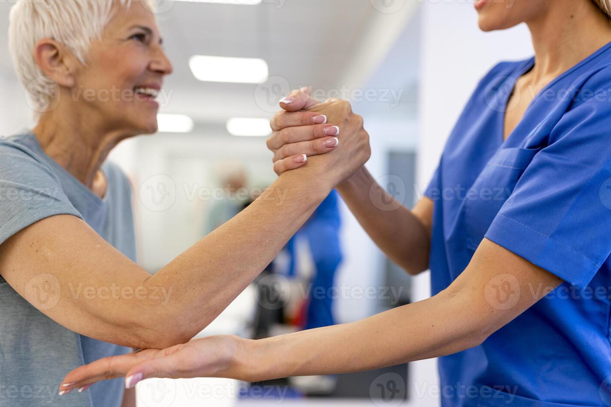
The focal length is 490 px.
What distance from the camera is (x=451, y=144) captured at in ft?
4.00

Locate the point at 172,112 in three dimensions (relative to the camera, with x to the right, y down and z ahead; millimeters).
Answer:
(-2088, -1424, 7663)

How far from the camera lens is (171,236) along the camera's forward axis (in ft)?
30.2

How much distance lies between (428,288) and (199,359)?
2.10 metres

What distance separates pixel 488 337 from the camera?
0.97 metres

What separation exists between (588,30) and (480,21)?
0.70 feet

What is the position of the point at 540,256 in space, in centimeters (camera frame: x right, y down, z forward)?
(37, 8, 77)

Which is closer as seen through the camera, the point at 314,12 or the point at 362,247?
the point at 314,12

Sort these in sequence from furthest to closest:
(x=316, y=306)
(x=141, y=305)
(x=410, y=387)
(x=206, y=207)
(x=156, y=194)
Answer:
(x=206, y=207) → (x=156, y=194) → (x=316, y=306) → (x=410, y=387) → (x=141, y=305)

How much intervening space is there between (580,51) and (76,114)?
44.0 inches

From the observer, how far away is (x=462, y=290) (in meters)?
0.83

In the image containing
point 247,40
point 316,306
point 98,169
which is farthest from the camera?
point 247,40

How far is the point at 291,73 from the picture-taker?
5.66 m

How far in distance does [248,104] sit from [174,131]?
2.08 metres

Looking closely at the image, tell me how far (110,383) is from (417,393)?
2.28 metres

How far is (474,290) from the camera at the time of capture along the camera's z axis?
810 mm

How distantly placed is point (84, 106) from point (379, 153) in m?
5.77

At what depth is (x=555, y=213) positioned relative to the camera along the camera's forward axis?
0.77 meters

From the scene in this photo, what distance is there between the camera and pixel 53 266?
0.79 m

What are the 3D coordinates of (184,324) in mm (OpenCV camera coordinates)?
(-196, 196, 787)

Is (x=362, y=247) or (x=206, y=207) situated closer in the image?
(x=362, y=247)

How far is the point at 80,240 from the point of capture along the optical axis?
0.81m

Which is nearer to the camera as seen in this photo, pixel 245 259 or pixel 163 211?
pixel 245 259
